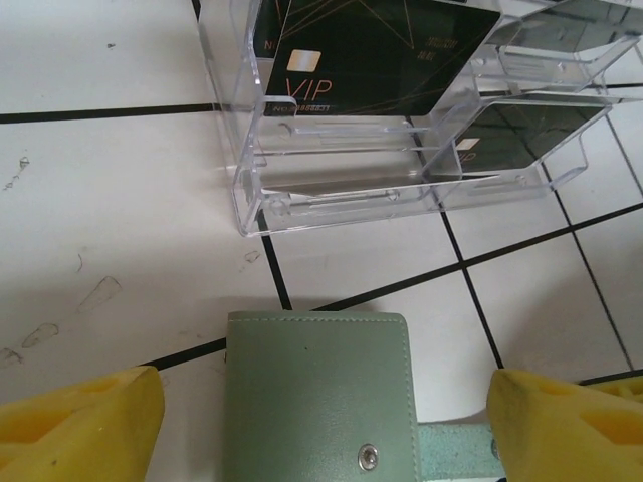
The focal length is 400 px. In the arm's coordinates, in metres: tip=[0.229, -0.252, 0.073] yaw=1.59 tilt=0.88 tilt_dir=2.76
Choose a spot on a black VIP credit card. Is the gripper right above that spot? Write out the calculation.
Black VIP credit card: at (354, 57)
Where the gripper would land: (264, 384)
Error right in the picture ≈ 0.017 m
Error up in the picture ≈ 0.113 m
Picture right, in the arm's axes = (cos(yaw), sin(yaw)) = (cos(1.59), sin(1.59)) = (-0.019, 1.000)
Picture up, in the arm's axes = (-sin(yaw), cos(yaw)) = (-1.000, -0.019)
Move = error right · picture right + error up · picture up = 0.017 · (-0.019, 1.000) + 0.113 · (-1.000, -0.019) = (-0.113, 0.015) m
New position = tip + move = (0.229, -0.252) + (-0.113, 0.015) = (0.116, -0.237) m
Length of the move = √((-0.113)² + 0.015²) = 0.114 m
Lined up (within 0.02 m)? 0.114 ≥ 0.02, so no
